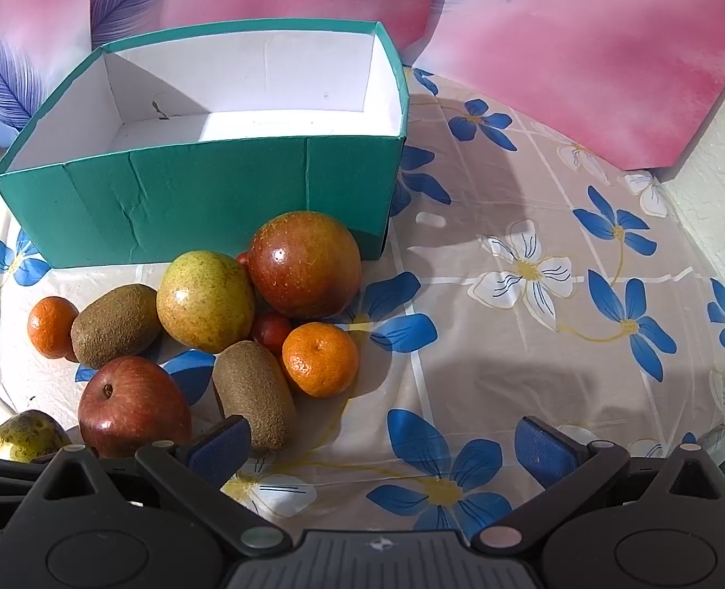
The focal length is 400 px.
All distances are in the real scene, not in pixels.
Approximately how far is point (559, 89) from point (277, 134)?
336 millimetres

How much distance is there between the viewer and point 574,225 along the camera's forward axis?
0.35m

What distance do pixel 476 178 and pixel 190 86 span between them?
1.014 ft

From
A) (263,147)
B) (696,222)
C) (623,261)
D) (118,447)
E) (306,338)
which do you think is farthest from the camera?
(696,222)

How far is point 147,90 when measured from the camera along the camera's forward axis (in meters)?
0.35

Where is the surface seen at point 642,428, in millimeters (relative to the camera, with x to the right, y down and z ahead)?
(216, 100, 245)

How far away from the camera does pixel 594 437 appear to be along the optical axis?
239mm

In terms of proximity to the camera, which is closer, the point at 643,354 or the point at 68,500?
the point at 68,500

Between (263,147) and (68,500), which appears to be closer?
(68,500)

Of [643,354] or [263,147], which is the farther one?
[643,354]

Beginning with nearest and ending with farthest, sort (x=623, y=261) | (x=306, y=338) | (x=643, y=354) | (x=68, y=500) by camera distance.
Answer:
(x=68, y=500) < (x=306, y=338) < (x=643, y=354) < (x=623, y=261)

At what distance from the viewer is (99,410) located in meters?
0.17

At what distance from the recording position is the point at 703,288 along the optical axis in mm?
334

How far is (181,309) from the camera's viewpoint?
0.21 meters

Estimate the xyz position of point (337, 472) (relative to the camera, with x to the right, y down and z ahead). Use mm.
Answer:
(-15, 102, 217)

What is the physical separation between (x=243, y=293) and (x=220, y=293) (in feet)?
0.05

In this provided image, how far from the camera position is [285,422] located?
0.664 feet

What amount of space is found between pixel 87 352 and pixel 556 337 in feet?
1.07

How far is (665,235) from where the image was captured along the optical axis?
36.6 centimetres

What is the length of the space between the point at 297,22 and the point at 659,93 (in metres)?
0.40

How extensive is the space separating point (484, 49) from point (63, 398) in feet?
1.84

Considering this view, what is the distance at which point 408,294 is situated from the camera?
285mm

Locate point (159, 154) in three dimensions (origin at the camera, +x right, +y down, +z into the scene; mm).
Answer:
(-114, -80, 197)
